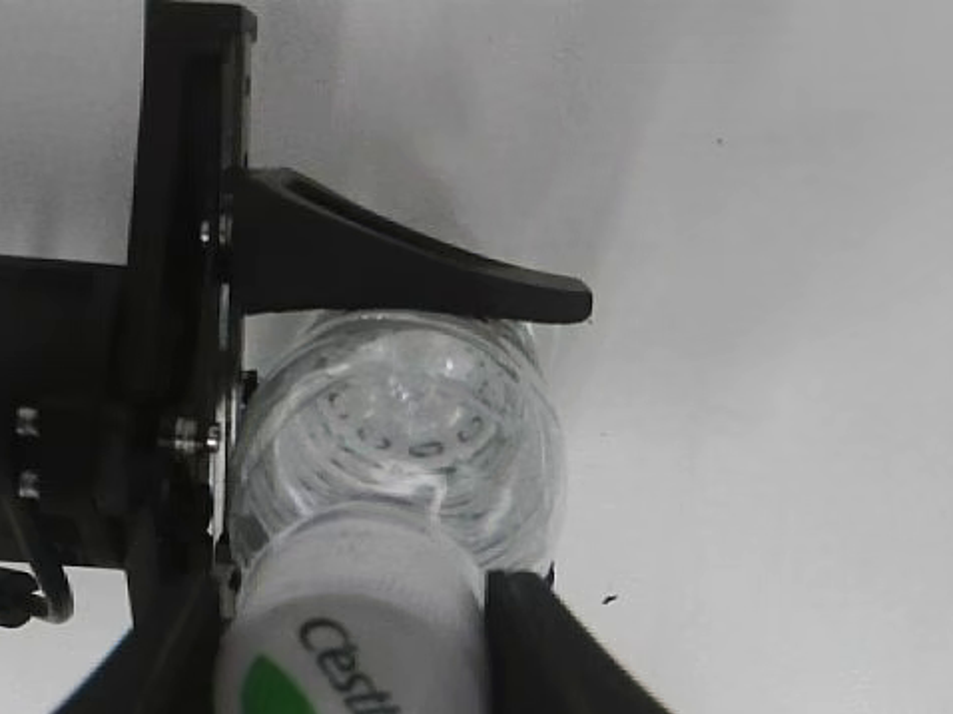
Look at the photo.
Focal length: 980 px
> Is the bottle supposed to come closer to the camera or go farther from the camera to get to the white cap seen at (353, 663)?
closer
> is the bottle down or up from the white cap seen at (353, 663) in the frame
up
